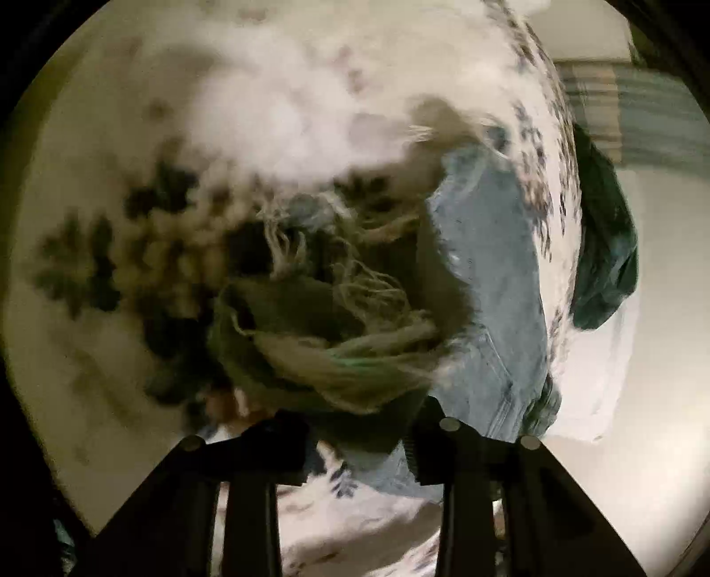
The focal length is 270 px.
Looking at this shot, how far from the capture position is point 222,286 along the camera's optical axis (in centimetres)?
10.7

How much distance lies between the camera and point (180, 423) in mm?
100

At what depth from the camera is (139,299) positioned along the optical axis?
8.4 centimetres

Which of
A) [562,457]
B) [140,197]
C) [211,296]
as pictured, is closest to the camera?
[140,197]

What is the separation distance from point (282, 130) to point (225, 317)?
0.305ft

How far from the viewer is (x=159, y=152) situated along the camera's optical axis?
78 millimetres

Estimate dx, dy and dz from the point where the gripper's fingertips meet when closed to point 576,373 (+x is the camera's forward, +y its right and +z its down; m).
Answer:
(1.147, 1.447, 0.453)

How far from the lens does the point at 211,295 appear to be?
0.105 meters

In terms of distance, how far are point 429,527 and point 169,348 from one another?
378 mm

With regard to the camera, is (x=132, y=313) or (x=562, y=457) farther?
(x=562, y=457)

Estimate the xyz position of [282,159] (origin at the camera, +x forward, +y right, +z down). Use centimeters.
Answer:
(11.7, -3.5, -6.8)

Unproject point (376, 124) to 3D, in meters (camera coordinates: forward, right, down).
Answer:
(0.146, 0.014, -0.110)

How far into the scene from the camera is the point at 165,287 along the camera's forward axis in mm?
91

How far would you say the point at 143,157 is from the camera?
73mm

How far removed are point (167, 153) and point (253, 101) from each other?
0.162 ft

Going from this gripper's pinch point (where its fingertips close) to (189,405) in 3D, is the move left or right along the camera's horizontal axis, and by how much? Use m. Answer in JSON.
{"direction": "left", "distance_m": 0.076}

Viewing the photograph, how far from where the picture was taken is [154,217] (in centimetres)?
8.3

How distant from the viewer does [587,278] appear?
31.47 inches

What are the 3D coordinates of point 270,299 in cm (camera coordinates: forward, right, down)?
(10.7, -3.4, 0.0)

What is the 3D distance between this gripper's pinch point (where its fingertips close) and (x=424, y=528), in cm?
31.9

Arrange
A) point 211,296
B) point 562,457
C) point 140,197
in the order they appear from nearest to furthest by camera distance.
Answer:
1. point 140,197
2. point 211,296
3. point 562,457

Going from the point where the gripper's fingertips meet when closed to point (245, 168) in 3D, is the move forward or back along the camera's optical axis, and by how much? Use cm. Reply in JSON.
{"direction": "back", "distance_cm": 2.4}

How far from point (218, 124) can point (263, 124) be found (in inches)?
0.91

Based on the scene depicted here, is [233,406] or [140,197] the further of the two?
[233,406]

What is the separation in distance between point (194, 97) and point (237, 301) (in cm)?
9.7

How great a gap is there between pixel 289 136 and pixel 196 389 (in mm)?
130

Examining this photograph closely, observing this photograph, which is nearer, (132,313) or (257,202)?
(132,313)
